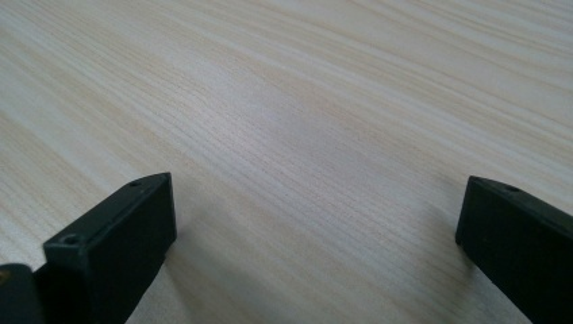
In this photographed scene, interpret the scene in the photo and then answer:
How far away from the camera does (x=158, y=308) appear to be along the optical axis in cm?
8.9

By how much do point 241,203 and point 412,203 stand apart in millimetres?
60

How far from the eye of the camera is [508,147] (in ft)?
0.37

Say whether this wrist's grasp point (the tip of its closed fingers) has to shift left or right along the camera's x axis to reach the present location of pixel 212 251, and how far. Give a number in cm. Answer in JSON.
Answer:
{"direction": "left", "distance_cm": 3.3}

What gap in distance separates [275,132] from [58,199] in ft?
0.27

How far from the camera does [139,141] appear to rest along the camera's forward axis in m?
0.12

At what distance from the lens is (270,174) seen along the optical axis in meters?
0.11

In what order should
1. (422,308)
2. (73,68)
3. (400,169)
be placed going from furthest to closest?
(73,68) → (400,169) → (422,308)

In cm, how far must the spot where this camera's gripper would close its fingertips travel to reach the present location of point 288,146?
1.5

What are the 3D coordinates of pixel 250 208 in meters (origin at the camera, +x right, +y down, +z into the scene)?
(-0.012, 0.016, 0.103)

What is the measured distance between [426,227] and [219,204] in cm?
7.2

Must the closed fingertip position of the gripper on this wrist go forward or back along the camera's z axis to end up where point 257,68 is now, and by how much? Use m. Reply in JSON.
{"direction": "forward", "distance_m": 0.020}

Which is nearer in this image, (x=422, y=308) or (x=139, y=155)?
(x=422, y=308)

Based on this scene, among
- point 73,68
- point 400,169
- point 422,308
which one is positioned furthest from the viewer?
point 73,68

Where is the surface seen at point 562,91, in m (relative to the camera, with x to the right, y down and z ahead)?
(0.117, -0.030, 0.124)

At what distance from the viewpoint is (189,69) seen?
5.19 inches

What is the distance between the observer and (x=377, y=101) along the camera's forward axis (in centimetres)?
12.3

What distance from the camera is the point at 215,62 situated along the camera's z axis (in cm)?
13.3

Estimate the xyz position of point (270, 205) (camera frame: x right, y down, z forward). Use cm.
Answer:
(-0.5, 1.5, 10.3)

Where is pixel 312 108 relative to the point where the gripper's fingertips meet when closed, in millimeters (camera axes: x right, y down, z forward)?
(2, -29, 9)

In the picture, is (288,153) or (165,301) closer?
(165,301)

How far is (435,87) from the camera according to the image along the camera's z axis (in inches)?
4.99

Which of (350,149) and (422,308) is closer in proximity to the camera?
(422,308)

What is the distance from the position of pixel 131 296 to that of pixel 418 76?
0.13m

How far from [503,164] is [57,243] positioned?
0.14 m

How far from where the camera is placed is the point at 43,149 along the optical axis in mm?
114
